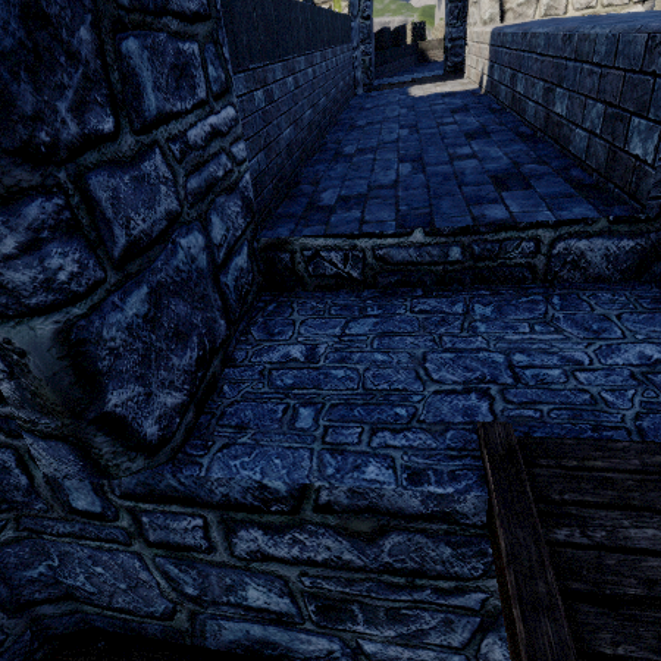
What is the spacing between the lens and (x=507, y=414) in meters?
2.46

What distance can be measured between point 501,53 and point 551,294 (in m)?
5.88

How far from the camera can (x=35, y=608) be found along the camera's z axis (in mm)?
3127

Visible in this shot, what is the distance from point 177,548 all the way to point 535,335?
2476 millimetres

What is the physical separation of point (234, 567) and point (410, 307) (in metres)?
2.04

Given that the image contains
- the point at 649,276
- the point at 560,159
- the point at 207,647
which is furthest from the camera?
the point at 560,159

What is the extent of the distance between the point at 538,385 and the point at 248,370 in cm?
164

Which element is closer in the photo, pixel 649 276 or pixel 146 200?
pixel 146 200

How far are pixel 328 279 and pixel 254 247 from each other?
0.63 m

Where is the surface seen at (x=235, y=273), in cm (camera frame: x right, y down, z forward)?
(-66, -38, 316)

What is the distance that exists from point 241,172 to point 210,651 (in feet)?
11.1

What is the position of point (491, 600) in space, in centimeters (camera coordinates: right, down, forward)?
(78, 134, 244)

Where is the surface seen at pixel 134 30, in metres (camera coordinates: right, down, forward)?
(-0.85, -1.29, 1.95)

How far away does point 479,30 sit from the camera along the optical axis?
974 cm

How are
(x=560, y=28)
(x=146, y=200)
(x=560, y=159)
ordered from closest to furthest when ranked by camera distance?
(x=146, y=200) < (x=560, y=159) < (x=560, y=28)

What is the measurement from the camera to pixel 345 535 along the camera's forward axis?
2.33 m

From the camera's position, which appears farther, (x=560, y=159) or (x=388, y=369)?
(x=560, y=159)

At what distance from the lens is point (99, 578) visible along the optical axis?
2.94m

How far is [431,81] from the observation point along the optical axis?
16921 millimetres

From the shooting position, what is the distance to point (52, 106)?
1453mm

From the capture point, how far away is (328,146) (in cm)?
662

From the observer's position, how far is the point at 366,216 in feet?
12.7

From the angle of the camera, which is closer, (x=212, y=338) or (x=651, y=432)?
(x=651, y=432)
